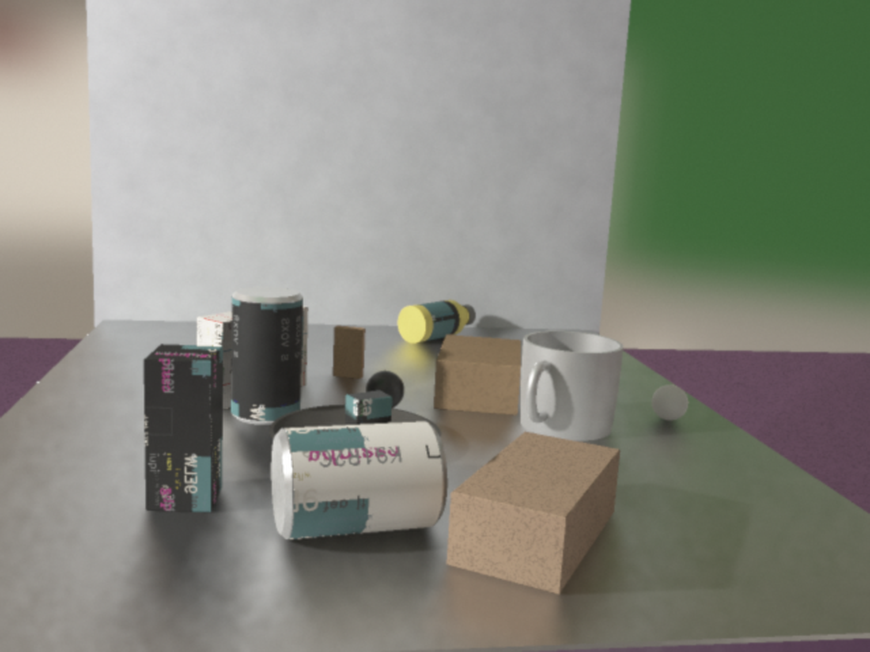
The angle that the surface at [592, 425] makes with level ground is 85 deg.
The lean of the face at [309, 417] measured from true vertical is 64 deg.
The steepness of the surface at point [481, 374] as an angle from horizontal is 90 deg.
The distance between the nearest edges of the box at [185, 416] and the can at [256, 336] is 15.1 cm.
